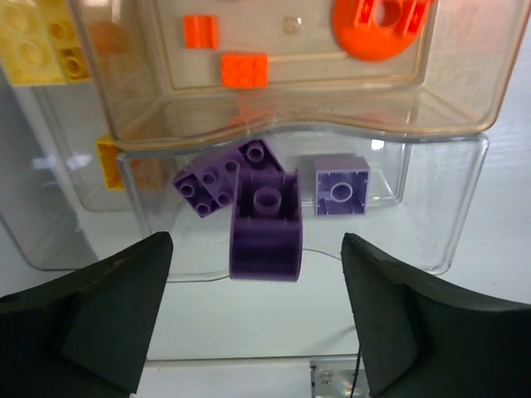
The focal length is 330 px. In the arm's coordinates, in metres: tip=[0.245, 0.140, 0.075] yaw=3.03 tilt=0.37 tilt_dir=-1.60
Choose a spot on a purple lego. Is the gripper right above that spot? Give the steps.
Purple lego: at (266, 234)
Spot straight below the gripper: (255, 234)
Offset right in the image ≈ 0.005 m
Offset up in the image ≈ 0.000 m
Image right, in the arm's axes = (cos(yaw), sin(yaw)) = (cos(3.03), sin(3.03)) = (-0.994, 0.111)
Image up, in the arm's axes = (-sin(yaw), cos(yaw)) = (-0.111, -0.994)
Move = offset right × image right + offset up × image up = 0.005 × (-0.994, 0.111) + 0.000 × (-0.111, -0.994) = (-0.005, 0.001) m
Goal = tip + move = (0.245, 0.140) + (-0.005, 0.001) = (0.240, 0.141) m
Length of the move = √((-0.005)² + 0.001²) = 0.005 m
Lined up (within 0.02 m)? 0.005 < 0.02, so yes
